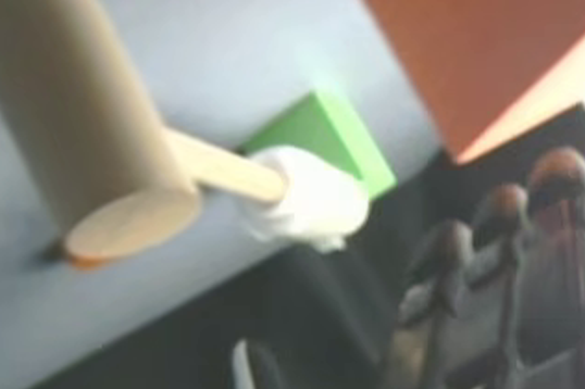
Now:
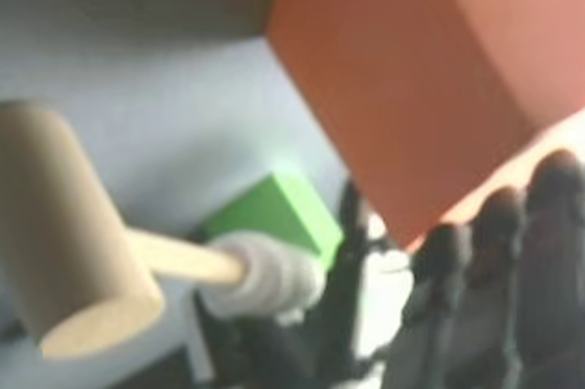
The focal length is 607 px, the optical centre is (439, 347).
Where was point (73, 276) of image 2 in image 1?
[101, 165]
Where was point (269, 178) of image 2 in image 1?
[311, 95]
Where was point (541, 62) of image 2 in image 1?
out of view
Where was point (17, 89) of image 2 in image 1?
out of view
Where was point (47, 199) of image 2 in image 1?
[75, 77]
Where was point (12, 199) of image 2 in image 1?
[38, 76]
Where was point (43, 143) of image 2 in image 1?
[72, 17]
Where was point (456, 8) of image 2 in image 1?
out of view
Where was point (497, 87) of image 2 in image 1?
out of view
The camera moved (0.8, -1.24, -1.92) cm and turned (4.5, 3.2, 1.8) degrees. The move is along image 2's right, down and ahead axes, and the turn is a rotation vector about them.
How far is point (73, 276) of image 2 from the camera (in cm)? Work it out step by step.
In image 1: (101, 165)
Lens distortion: small
Without the rotation = (101, 165) rotated by (-4.5, -3.2, -1.8) degrees = (57, 222)
Shift in y = 222 - 276 = -54 px
Pixels from centre = 222 - 347 = -125 px
Depth = (focal length × move down - pixels from centre × move ahead) / shift = (607 × (-1.24) - (-125) × (-1.92)) / (-54) = (-752.68 - 240) / (-54) = -992.68 / (-54) = 18.4 cm
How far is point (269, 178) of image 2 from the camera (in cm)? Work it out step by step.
In image 1: (311, 95)
Lens distortion: small
Without the rotation = (311, 95) rotated by (-4.5, -3.2, -1.8) degrees = (272, 151)
Shift in y = 151 - 178 = -27 px
Pixels from centre = 151 - 347 = -196 px
Depth = (focal length × move down - pixels from centre × move ahead) / shift = (607 × (-1.24) - (-196) × (-1.92)) / (-27) = (-752.68 - 376.32) / (-27) = -1129 / (-27) = 41.8 cm
